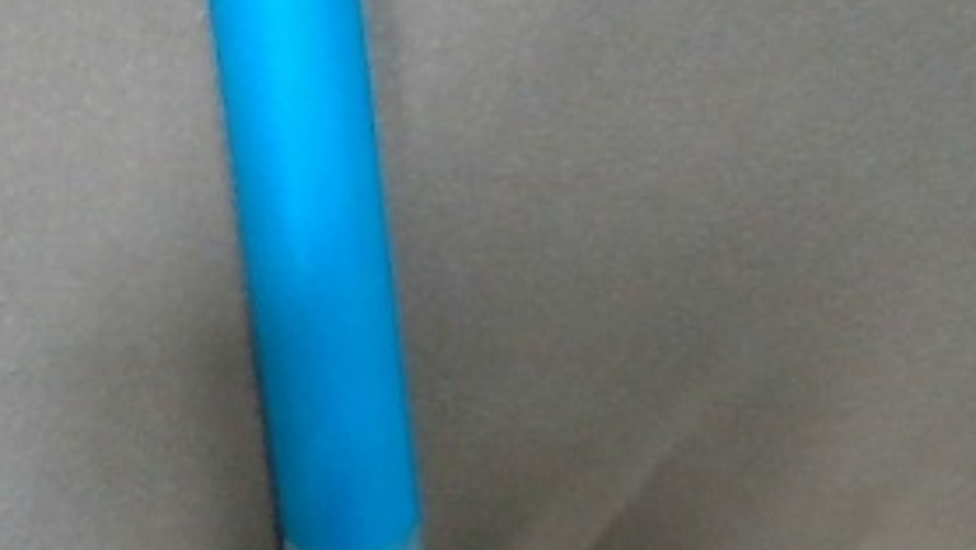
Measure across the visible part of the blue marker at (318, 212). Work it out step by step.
Real span ≈ 1.4 cm
Endpoints: (239, 222), (381, 205)
Span in pixels = √((381 − 239)² + (222 − 205)²) = 143 px
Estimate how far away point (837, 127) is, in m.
0.151
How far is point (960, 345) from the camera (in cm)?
15.7
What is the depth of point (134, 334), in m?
0.149
